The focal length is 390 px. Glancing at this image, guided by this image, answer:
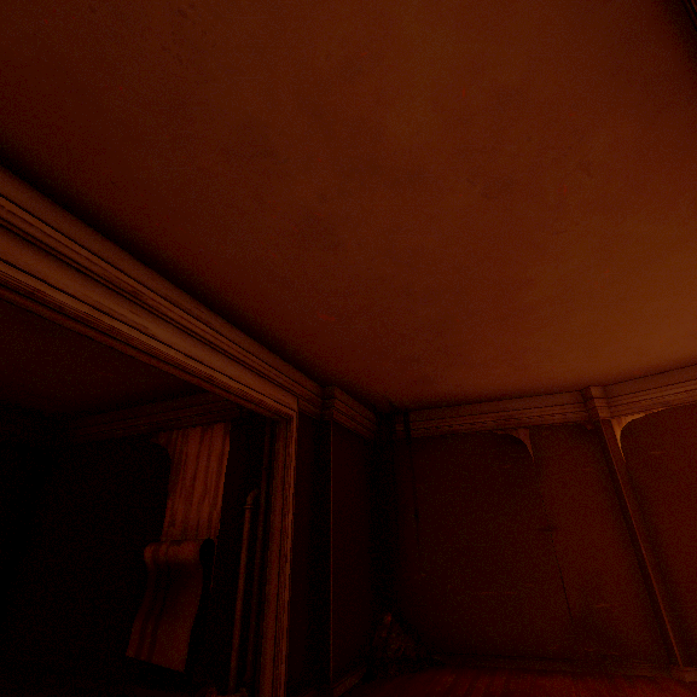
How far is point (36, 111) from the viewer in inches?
87.6

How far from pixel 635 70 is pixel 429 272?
1.93 metres

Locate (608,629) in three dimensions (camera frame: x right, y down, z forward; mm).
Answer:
(3577, 3865, 5377)

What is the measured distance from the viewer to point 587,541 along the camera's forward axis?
5.84 m

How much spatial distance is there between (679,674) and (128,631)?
708 cm

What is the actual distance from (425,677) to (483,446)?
3.40m

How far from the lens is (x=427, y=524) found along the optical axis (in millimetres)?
6658

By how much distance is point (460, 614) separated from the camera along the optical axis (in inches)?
236

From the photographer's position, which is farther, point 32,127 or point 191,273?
point 191,273

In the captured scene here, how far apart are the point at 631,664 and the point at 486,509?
245cm

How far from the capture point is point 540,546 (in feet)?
19.7

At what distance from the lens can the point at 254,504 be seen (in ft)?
17.2

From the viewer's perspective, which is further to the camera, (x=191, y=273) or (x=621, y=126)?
(x=191, y=273)

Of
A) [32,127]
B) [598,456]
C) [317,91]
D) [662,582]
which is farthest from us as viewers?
[598,456]

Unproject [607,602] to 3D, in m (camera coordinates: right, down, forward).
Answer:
(3.65, 3.57, 5.50)

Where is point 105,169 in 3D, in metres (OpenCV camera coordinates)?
(-1.63, -1.20, 2.58)

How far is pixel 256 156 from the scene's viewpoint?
2507mm

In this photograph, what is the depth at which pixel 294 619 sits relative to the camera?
4.59 metres

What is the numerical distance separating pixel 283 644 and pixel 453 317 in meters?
4.02

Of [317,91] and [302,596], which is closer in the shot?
[317,91]

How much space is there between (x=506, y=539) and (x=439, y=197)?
5.64m

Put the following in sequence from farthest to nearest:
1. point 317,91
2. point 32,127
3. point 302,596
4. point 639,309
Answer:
1. point 302,596
2. point 639,309
3. point 32,127
4. point 317,91

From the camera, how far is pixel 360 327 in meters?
4.56
